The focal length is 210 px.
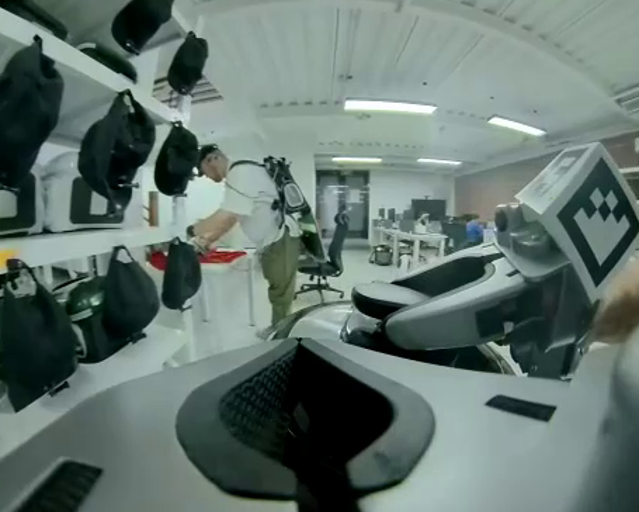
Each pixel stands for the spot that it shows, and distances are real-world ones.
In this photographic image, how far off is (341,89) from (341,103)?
42.8 centimetres

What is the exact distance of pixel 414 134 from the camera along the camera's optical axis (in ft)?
12.58

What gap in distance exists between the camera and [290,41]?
1.54 metres

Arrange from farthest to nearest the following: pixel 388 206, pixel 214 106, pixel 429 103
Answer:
pixel 388 206, pixel 214 106, pixel 429 103

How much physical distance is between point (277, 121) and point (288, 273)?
10.816ft

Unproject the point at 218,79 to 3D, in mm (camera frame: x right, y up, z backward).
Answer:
(-1199, 2153, -1902)

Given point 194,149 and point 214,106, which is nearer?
point 194,149

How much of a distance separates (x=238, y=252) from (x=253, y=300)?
558mm

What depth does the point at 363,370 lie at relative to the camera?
79 mm

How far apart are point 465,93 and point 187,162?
3678 mm

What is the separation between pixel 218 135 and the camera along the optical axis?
3818 mm

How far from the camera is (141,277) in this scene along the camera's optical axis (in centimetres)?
42.2

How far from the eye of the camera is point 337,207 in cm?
483.5

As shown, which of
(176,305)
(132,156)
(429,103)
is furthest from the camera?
(429,103)

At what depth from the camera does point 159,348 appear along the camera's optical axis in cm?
62.3

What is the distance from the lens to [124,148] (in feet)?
1.07

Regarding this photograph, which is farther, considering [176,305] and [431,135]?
[431,135]

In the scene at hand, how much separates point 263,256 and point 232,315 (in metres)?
1.18

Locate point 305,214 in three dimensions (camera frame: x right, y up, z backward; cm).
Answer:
(-9.1, 27.4, -138.6)

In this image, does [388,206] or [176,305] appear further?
[388,206]

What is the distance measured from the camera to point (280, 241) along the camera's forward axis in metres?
1.32

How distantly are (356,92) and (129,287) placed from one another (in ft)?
11.22

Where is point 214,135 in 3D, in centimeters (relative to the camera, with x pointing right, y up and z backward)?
(-222.5, 255.9, -376.6)
